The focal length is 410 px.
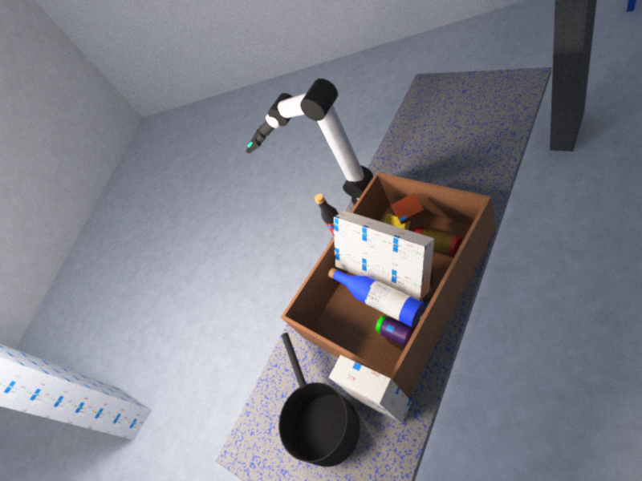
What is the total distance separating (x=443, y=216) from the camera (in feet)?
4.64

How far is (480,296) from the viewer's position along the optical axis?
200.7 cm

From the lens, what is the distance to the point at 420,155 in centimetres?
163.5

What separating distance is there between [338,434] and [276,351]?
13.92 inches

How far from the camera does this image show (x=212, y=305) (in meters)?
2.67

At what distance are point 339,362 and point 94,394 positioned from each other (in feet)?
5.42

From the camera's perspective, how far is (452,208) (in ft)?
4.40

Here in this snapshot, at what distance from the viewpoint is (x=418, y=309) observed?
1133 millimetres

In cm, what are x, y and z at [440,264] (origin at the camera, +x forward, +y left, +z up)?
(133.0, -38.5, -7.9)

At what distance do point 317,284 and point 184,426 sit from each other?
1466 millimetres

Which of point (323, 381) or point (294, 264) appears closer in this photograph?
point (323, 381)

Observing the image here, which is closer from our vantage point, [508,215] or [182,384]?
[508,215]

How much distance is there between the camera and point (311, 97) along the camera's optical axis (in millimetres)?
1196

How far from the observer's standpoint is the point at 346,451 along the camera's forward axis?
1090 millimetres

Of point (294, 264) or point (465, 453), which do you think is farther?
point (294, 264)

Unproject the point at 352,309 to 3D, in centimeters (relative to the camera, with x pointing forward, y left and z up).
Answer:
(136.7, -10.5, -22.8)

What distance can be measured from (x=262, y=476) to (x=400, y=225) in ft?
2.85

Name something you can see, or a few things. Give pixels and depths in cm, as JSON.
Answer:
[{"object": "bottle", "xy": [382, 297], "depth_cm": 116.8}, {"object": "box", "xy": [371, 388], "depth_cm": 98.0}, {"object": "pot", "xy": [317, 420], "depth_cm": 120.6}]
